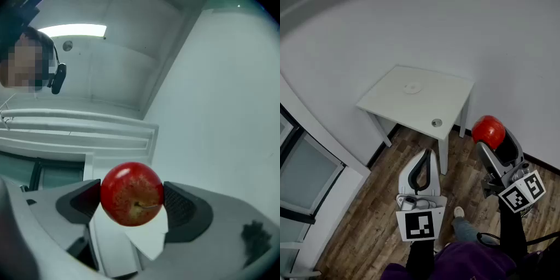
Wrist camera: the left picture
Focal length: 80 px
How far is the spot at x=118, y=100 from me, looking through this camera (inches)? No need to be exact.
Estimated at 75in.
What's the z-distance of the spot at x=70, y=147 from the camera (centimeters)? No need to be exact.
Maybe 93cm.
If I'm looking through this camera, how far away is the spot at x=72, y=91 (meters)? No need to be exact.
Approximately 1.34m.
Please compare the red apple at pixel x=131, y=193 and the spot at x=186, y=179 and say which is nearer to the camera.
It's the red apple at pixel x=131, y=193.
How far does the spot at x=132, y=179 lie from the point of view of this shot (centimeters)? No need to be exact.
Estimated at 7cm.
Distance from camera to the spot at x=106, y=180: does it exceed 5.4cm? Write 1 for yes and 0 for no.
1
